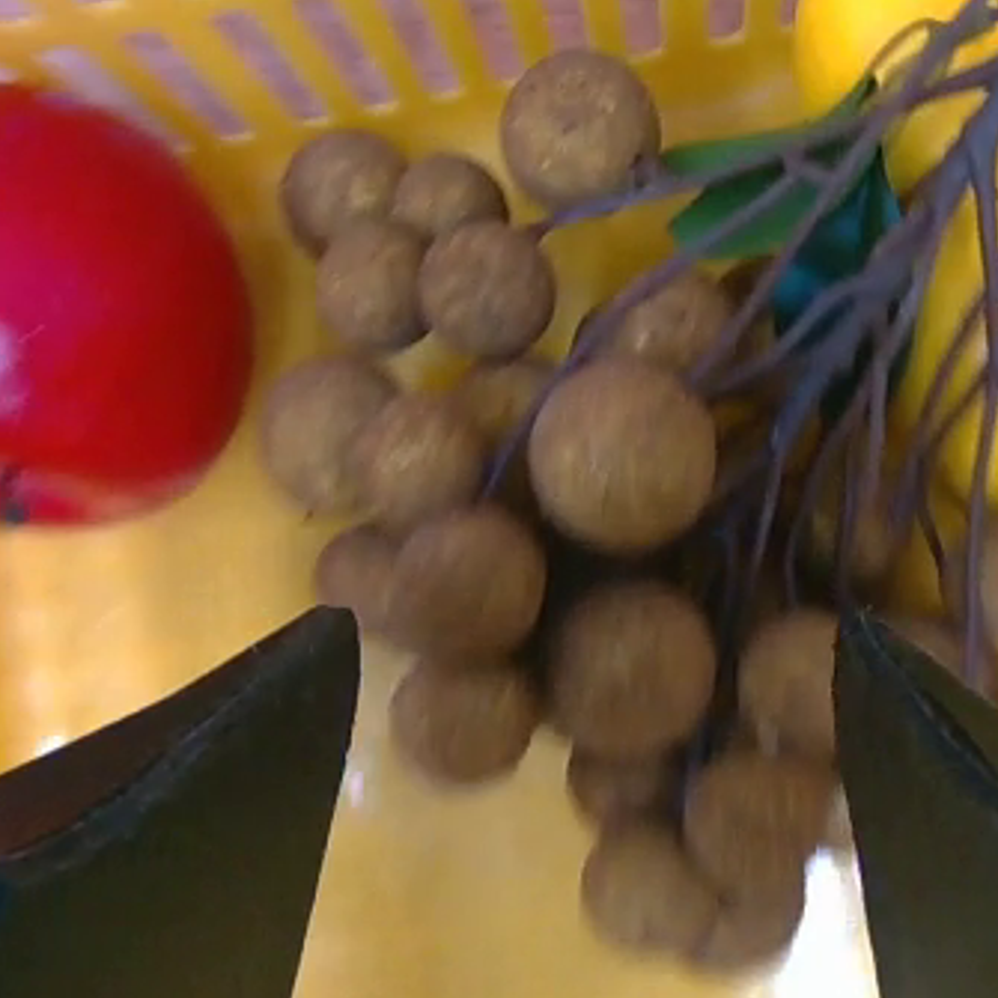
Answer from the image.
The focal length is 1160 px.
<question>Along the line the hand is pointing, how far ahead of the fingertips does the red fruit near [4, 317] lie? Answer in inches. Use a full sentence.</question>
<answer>Projected onto the approach axis, the distance from the fingertips to the red fruit near [4, 317] comes to 2.1 in.</answer>
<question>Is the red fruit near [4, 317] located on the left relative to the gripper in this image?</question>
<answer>Yep</answer>
